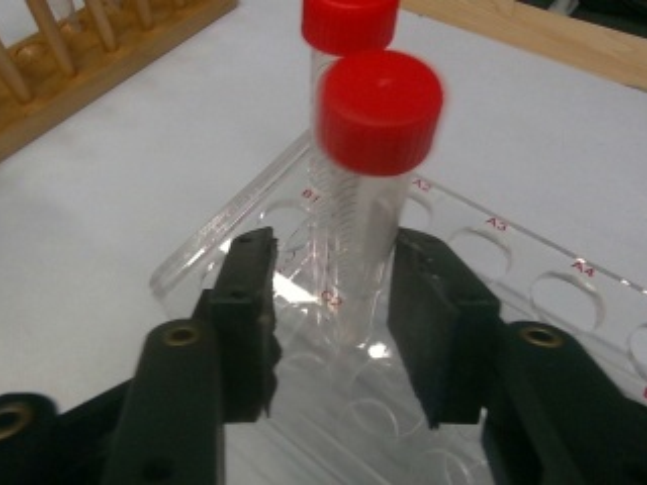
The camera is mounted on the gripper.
(1) Planning a pinch grasp on the red cap at column 381, row 91: how wide is it? Measure in centimetres. Roughly is fine.
Solution: 2 cm
